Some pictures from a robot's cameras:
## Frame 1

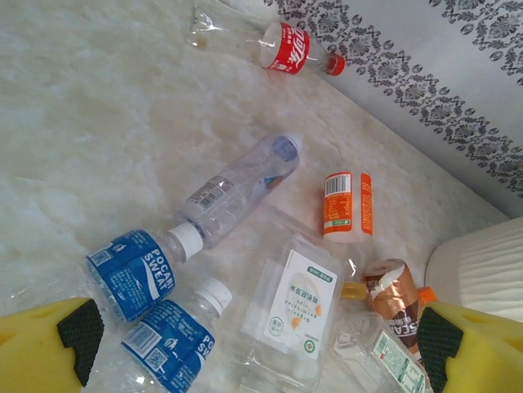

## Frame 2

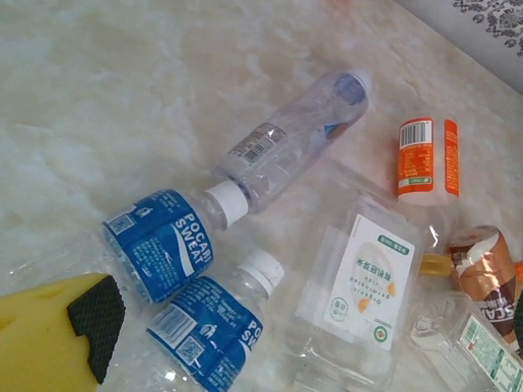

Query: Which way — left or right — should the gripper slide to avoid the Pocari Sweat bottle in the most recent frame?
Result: Right.
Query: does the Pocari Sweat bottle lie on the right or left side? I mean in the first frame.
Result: Left.
